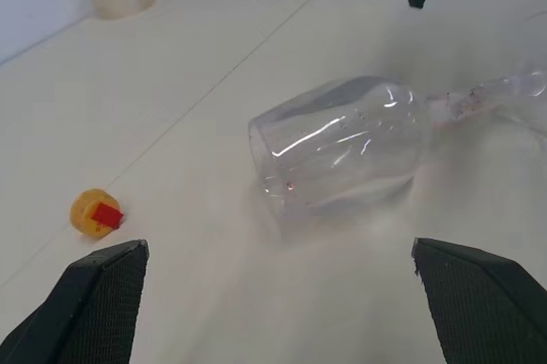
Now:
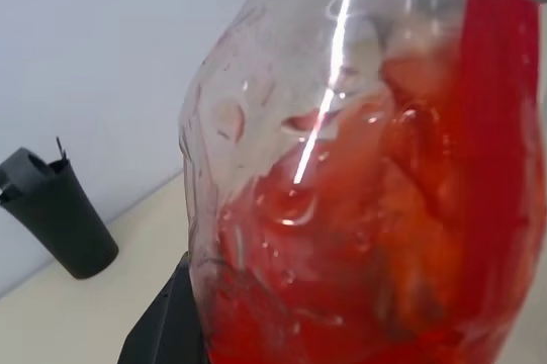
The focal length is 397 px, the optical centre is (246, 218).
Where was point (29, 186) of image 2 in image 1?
out of view
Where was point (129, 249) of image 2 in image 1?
out of view
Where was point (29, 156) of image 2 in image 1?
out of view
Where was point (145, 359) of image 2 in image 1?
on the gripper
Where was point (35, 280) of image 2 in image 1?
out of view
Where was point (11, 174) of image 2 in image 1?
out of view
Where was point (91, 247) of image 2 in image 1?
out of view
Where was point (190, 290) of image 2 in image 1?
on the gripper
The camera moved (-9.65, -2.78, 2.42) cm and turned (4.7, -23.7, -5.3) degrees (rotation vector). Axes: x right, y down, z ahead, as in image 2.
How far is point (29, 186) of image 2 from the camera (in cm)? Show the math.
Same point in image 1: out of view, so can't triangulate
Depth by eye ≈ 39.9 cm
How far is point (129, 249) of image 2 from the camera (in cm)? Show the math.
Same point in image 1: out of view, so can't triangulate
Depth by eye ≈ 47.2 cm
